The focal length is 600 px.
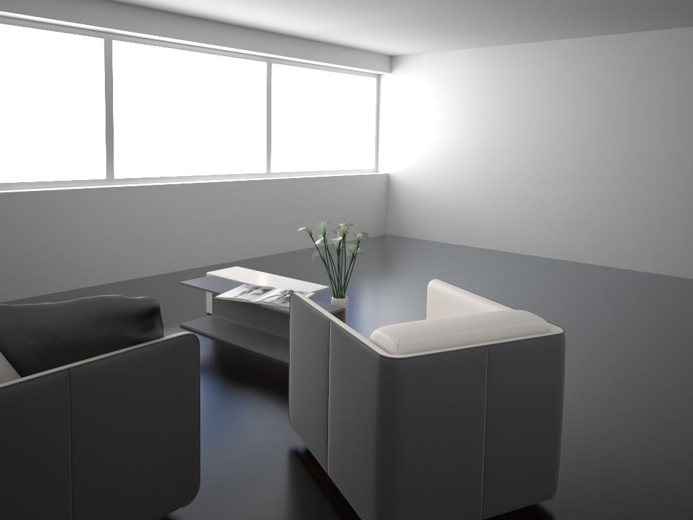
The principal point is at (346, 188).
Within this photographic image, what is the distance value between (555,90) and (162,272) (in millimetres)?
4708

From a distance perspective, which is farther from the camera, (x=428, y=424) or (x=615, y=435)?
(x=615, y=435)

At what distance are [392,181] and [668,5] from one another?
420 centimetres

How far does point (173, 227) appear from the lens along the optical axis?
5.84 m

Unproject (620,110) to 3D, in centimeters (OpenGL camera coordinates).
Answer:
(292, 84, -635)

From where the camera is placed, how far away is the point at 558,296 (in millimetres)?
5209

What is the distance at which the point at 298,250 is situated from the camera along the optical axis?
7110mm

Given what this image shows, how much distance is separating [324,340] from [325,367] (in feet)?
0.33

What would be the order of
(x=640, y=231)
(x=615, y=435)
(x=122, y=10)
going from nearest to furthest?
(x=615, y=435), (x=122, y=10), (x=640, y=231)

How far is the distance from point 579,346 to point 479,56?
14.4ft

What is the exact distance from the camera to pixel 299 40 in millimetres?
6955

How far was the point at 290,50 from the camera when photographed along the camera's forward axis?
22.5ft

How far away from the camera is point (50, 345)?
186cm

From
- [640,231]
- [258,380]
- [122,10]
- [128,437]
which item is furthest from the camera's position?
[640,231]

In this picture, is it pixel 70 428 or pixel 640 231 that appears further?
pixel 640 231

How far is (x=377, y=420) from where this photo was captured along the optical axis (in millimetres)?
1873

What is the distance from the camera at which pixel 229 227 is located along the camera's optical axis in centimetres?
636

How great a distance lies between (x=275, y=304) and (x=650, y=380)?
2.21 metres

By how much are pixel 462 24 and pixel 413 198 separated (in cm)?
285

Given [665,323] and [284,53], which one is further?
[284,53]

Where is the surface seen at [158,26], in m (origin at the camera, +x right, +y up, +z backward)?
(-1.76, 1.51, -5.58)

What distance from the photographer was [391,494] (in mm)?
1864

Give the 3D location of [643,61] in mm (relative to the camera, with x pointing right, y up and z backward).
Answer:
(3083, 1318, -6176)
